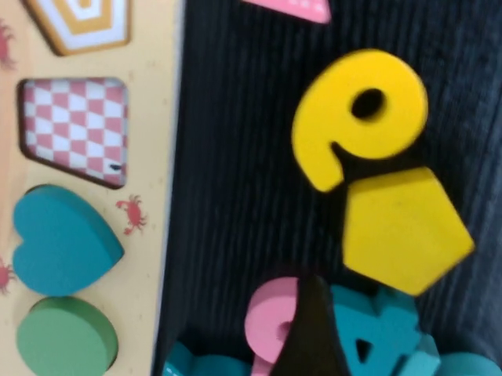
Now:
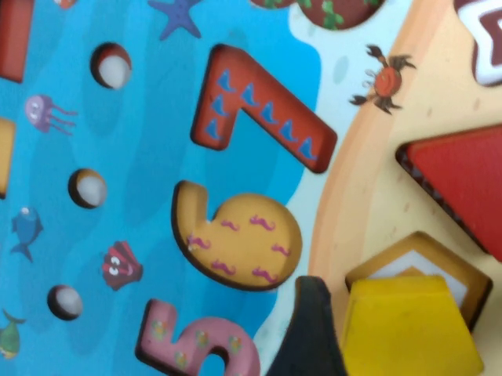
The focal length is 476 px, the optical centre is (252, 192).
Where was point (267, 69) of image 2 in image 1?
out of view
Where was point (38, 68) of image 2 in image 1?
out of view
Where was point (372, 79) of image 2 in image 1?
out of view
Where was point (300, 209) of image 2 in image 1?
out of view
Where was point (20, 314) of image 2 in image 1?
out of view
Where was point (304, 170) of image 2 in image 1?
out of view
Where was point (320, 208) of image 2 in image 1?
out of view
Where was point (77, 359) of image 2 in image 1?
out of view
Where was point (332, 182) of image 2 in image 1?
out of view
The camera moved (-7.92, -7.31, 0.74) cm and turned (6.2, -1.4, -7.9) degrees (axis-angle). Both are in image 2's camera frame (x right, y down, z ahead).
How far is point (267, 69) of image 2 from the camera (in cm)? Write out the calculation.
Same point in image 1: out of view, so can't triangulate
Depth by eye ≈ 12.0 cm
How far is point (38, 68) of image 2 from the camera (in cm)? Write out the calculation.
Same point in image 1: out of view, so can't triangulate
Depth by eye ≈ 13.4 cm
